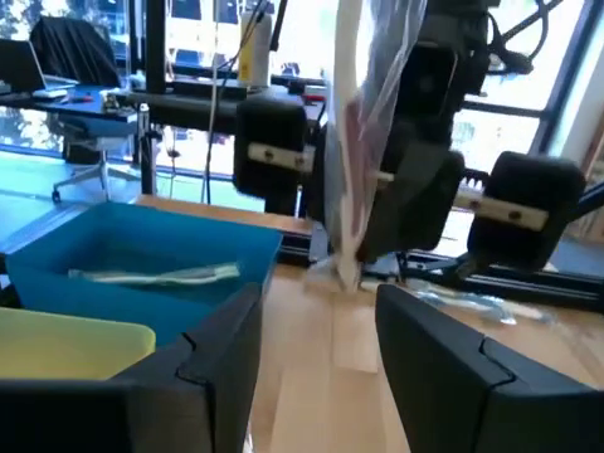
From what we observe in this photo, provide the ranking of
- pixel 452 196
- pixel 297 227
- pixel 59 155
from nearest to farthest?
pixel 452 196 → pixel 297 227 → pixel 59 155

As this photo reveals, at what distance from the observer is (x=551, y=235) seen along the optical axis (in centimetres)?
21.4

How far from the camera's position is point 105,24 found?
3037 millimetres

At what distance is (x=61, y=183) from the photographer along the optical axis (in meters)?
2.734

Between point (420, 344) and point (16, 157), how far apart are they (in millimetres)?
4124

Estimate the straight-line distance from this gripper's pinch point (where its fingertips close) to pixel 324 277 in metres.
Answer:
0.461

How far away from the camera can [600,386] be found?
43.8 centimetres

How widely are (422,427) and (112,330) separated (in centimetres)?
30.3

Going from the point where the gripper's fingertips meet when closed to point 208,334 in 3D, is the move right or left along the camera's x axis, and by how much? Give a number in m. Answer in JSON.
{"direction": "left", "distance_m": 0.021}

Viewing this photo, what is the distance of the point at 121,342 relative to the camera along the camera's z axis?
0.323m

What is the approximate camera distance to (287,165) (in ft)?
0.815

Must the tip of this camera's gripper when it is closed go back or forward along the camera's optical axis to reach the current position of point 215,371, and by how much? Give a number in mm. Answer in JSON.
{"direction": "back", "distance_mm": 49}

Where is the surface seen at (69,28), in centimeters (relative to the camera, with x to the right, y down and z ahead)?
(-146.5, -125.1, 248.4)

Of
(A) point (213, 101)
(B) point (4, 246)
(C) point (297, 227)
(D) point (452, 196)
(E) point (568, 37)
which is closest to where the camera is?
(D) point (452, 196)

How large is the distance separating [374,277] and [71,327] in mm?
379

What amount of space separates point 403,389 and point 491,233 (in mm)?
170

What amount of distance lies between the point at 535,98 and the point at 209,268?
11.260 ft

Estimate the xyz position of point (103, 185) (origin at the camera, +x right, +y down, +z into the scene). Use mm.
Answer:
(-1437, -296, 2872)

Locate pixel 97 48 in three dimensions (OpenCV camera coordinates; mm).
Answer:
(-1338, -1165, 2589)

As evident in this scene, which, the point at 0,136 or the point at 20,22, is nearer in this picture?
the point at 20,22

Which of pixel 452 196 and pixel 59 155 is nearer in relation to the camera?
pixel 452 196

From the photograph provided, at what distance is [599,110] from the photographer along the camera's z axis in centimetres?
291.3

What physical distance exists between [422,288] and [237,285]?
0.254 metres

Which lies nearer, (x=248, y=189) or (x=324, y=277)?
(x=248, y=189)

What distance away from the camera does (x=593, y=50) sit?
2.852 meters

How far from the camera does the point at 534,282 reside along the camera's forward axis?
0.606 meters

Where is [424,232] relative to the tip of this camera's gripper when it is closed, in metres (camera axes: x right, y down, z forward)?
(0.062, -0.017, 0.114)
